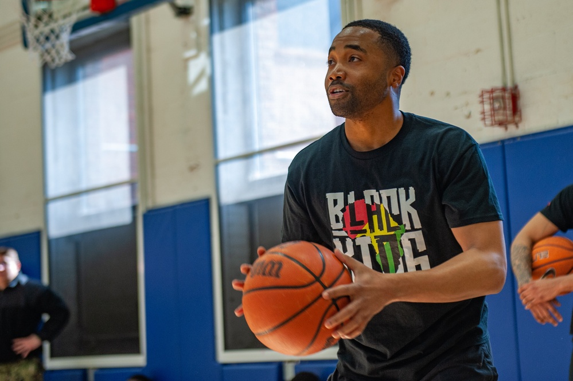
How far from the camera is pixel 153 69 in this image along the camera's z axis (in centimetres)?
769

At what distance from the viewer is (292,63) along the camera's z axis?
650 centimetres

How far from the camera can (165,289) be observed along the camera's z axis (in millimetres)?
7258

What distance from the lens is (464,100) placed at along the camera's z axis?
5.08m

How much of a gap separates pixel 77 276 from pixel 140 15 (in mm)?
3173

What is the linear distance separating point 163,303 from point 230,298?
2.91 feet

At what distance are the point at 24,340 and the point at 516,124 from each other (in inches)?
201

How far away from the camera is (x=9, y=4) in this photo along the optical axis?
9.29m

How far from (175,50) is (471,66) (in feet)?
11.7

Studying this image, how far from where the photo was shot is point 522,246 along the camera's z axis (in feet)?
13.6

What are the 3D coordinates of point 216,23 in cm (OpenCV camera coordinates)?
(-72, -172, 713)

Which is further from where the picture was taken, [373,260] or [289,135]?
[289,135]

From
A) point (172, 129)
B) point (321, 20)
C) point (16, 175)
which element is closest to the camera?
point (321, 20)

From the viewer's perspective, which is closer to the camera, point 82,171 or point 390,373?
point 390,373

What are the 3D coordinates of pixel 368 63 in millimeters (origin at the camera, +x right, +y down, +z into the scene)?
(319, -493, 2705)

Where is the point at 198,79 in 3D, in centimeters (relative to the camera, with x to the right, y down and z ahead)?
(-92, -116, 724)

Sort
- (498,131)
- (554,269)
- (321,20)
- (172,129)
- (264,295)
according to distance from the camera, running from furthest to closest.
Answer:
(172,129) > (321,20) > (498,131) > (554,269) > (264,295)

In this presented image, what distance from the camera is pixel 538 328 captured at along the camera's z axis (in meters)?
4.55

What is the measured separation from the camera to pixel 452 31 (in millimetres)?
5180

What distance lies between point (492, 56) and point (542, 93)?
1.51 ft

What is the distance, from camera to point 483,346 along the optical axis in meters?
2.47

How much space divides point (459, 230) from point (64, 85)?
7.38m

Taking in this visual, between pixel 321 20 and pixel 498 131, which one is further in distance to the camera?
pixel 321 20
